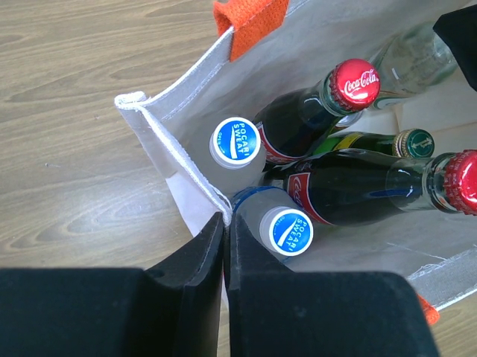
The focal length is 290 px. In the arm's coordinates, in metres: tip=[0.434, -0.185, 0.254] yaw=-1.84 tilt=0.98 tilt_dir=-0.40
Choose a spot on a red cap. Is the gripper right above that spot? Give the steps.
Red cap: pixel (355, 85)
Going straight down, the gripper lands at: (202, 212)
Offset right in the picture ≈ 0.065 m
Offset up in the picture ≈ 0.069 m
Picture right, in the arm's axes = (cos(yaw), sin(yaw)) = (cos(-1.84), sin(-1.84)) = (-0.266, -0.964)
Picture up, in the arm's axes = (-sin(yaw), cos(yaw)) = (0.964, -0.266)
Move = offset right × picture right + offset up × picture up = 0.065 × (-0.266, -0.964) + 0.069 × (0.964, -0.266) = (0.049, -0.081) m
Goal = tip + move = (0.434, -0.185) + (0.049, -0.081) = (0.483, -0.266) m
Distance to move = √(0.049² + (-0.081)²) = 0.095 m
Lined up (within 0.02 m)? 0.095 ≥ 0.02, so no
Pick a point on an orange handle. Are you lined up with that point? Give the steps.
Orange handle: pixel (254, 18)
Going straight down, the gripper lands at: (202, 212)
Offset right in the picture ≈ 0.009 m
Offset up in the picture ≈ 0.092 m
Picture right, in the arm's axes = (cos(yaw), sin(yaw)) = (cos(-1.84), sin(-1.84)) = (-0.266, -0.964)
Picture up, in the arm's axes = (-sin(yaw), cos(yaw)) = (0.964, -0.266)
Move = offset right × picture right + offset up × picture up = 0.009 × (-0.266, -0.964) + 0.092 × (0.964, -0.266) = (0.086, -0.033) m
Goal = tip + move = (0.434, -0.185) + (0.086, -0.033) = (0.520, -0.218) m
Distance to move = √(0.086² + (-0.033)²) = 0.092 m
Lined up (within 0.02 m)? 0.092 ≥ 0.02, so no
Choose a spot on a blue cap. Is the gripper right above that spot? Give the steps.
Blue cap: pixel (235, 137)
Going straight down, the gripper lands at: (202, 212)
Offset right in the picture ≈ 0.008 m
Offset up in the picture ≈ 0.049 m
Picture right, in the arm's axes = (cos(yaw), sin(yaw)) = (cos(-1.84), sin(-1.84)) = (-0.266, -0.964)
Picture up, in the arm's axes = (-sin(yaw), cos(yaw)) = (0.964, -0.266)
Move = offset right × picture right + offset up × picture up = 0.008 × (-0.266, -0.964) + 0.049 × (0.964, -0.266) = (0.045, -0.021) m
Goal = tip + move = (0.434, -0.185) + (0.045, -0.021) = (0.479, -0.206) m
Distance to move = √(0.045² + (-0.021)²) = 0.050 m
Lined up (within 0.02 m)? 0.050 ≥ 0.02, so no
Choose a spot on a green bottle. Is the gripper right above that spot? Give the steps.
Green bottle: pixel (413, 143)
Going straight down, the gripper lands at: (202, 212)
Offset right in the picture ≈ 0.151 m
Offset up in the picture ≈ 0.054 m
Picture right, in the arm's axes = (cos(yaw), sin(yaw)) = (cos(-1.84), sin(-1.84)) = (-0.266, -0.964)
Picture up, in the arm's axes = (-sin(yaw), cos(yaw)) = (0.964, -0.266)
Move = offset right × picture right + offset up × picture up = 0.151 × (-0.266, -0.964) + 0.054 × (0.964, -0.266) = (0.012, -0.160) m
Goal = tip + move = (0.434, -0.185) + (0.012, -0.160) = (0.446, -0.345) m
Distance to move = √(0.012² + (-0.160)²) = 0.160 m
Lined up (within 0.02 m)? 0.160 ≥ 0.02, so no
